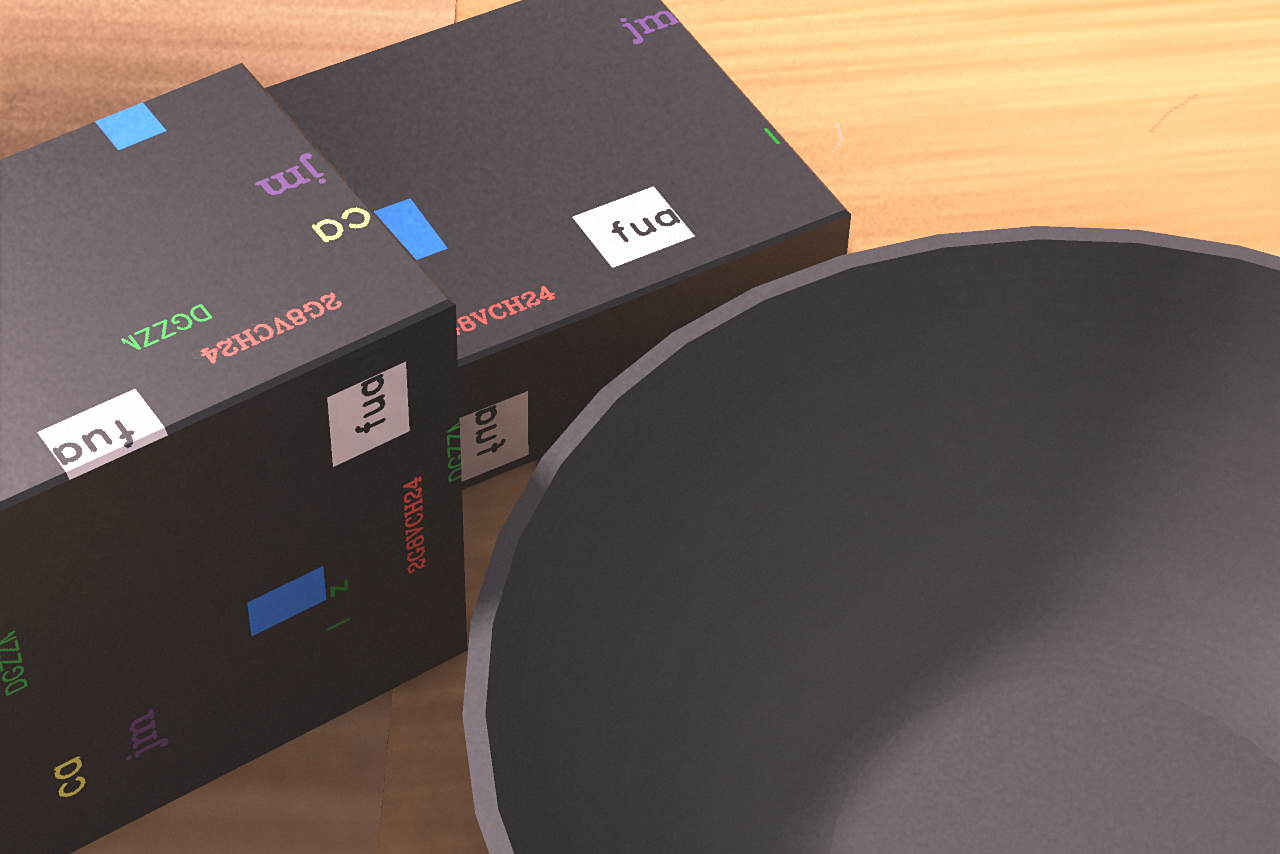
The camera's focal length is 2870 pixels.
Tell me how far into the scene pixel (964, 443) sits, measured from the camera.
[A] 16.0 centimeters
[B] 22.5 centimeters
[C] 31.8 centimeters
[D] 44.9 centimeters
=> [D]
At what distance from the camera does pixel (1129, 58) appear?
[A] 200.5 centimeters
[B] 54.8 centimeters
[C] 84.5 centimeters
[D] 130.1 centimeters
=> [B]
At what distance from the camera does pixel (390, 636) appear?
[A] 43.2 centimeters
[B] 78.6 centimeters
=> [A]
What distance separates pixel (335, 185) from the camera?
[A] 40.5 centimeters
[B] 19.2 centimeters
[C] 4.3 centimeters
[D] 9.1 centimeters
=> [A]
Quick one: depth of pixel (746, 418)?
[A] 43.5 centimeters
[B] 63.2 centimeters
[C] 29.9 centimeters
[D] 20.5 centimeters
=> [A]
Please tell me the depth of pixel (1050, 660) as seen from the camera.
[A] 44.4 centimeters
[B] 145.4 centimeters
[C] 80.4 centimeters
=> [A]
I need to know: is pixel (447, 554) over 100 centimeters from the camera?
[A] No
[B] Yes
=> [A]
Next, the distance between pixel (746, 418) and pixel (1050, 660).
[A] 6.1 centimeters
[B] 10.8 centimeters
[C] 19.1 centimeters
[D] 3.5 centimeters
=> [A]
